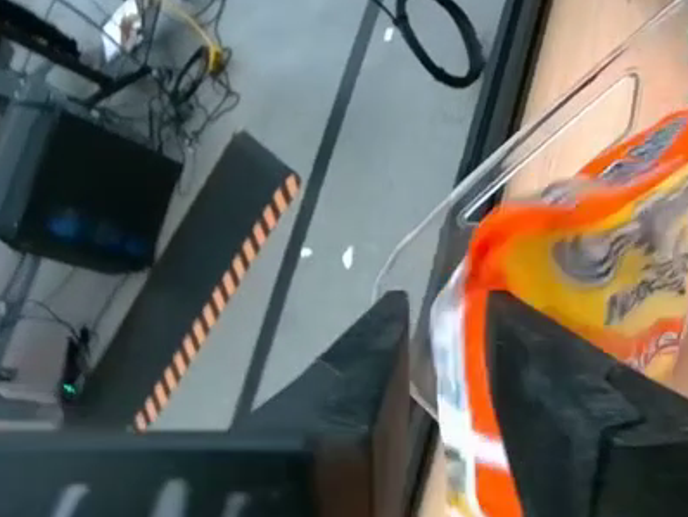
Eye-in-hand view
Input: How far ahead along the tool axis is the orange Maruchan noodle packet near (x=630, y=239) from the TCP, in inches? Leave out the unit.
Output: 0.8
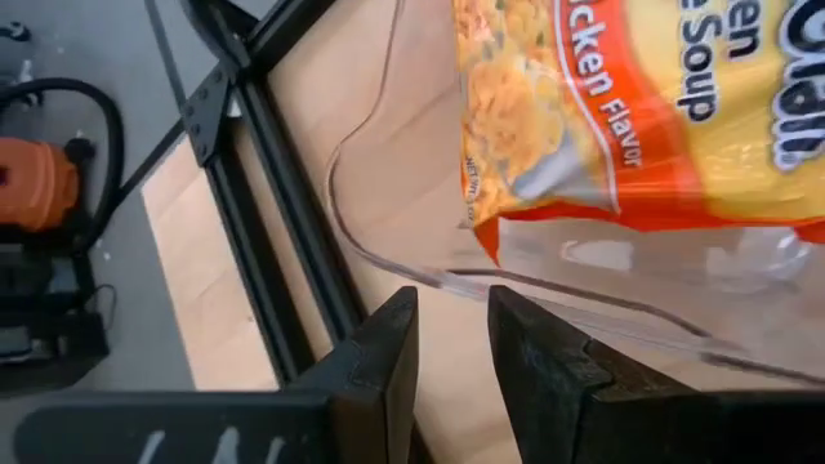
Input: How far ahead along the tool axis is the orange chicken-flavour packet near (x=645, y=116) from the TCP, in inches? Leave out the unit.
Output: 1.0
